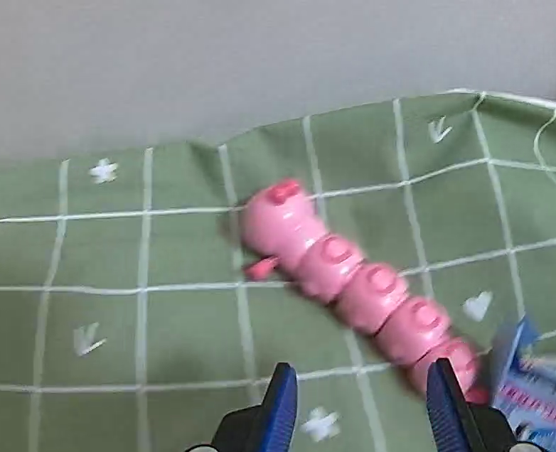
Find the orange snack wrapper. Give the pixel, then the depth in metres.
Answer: Orange snack wrapper not found.
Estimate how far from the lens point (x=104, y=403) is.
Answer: About 0.162 m.
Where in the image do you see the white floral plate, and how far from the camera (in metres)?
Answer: No white floral plate visible.
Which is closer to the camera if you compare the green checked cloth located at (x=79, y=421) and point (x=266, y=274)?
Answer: The green checked cloth located at (x=79, y=421).
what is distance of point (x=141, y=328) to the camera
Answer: About 0.189 m.
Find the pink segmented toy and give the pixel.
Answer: (x=364, y=286)
